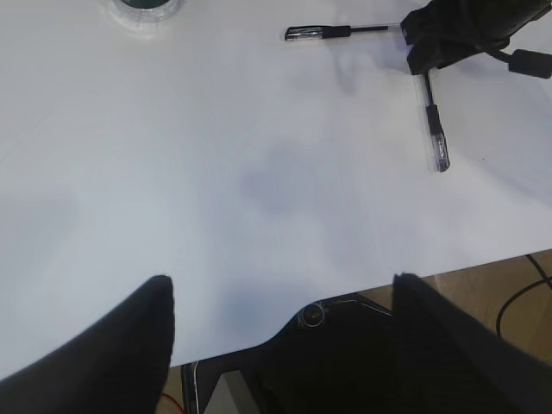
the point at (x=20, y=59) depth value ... 348 millimetres
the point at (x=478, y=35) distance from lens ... 338 millimetres
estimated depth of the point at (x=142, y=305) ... 98 millimetres
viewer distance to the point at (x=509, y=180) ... 440 millimetres
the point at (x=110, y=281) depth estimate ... 335 millimetres
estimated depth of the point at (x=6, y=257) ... 322 millimetres
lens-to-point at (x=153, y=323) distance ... 102 millimetres
